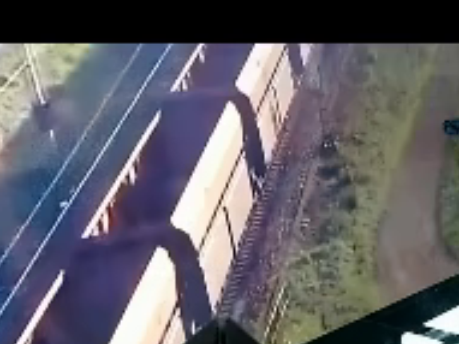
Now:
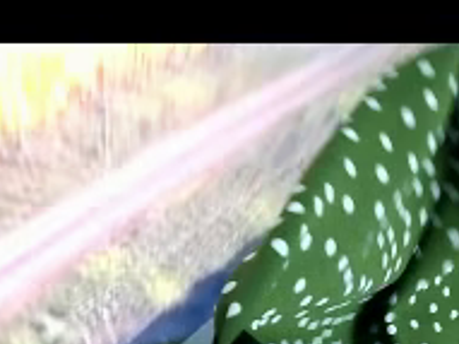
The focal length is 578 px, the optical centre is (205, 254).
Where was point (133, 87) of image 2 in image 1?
out of view
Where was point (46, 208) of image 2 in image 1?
out of view
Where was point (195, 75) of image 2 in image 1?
out of view
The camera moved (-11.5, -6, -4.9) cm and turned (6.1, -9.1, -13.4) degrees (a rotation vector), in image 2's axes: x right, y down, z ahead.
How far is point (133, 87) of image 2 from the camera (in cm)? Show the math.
Match in image 1: out of view, so can't triangulate
Depth ≈ 31.6 cm
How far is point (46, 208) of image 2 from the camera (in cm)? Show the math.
Match in image 1: out of view, so can't triangulate
Depth ≈ 30.6 cm
